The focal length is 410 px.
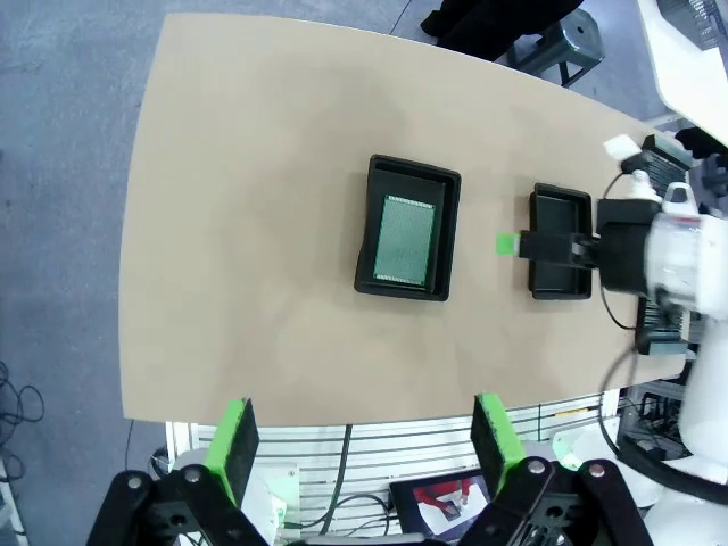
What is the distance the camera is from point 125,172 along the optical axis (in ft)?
4.047

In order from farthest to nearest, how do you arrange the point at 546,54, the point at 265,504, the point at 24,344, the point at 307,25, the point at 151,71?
the point at 546,54, the point at 24,344, the point at 265,504, the point at 307,25, the point at 151,71

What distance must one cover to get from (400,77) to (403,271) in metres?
0.299

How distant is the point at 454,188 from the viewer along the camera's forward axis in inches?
22.76

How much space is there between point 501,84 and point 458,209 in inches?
9.84

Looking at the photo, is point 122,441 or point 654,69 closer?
point 654,69

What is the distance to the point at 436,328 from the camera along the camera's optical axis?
60.5 centimetres

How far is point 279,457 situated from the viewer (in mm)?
674

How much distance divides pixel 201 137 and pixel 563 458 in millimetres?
995

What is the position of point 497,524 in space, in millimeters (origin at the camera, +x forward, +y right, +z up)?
(77, 30, -55)

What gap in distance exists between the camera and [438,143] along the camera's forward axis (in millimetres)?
600

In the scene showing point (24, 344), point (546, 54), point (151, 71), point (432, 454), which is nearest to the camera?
point (151, 71)

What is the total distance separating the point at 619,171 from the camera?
0.717 metres

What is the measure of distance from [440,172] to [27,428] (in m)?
1.704

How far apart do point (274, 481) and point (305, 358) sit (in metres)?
0.292

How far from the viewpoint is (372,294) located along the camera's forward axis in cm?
54.7

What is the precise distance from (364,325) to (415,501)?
399 mm

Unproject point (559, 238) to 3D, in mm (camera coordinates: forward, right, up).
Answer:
(372, 191, 40)

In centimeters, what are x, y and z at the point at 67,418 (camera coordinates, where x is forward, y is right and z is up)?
(118.7, -111.3, -52.1)

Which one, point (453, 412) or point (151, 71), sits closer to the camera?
point (151, 71)

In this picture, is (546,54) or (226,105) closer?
(226,105)

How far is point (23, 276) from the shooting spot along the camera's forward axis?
113.0 cm

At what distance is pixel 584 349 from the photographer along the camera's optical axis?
0.695 meters
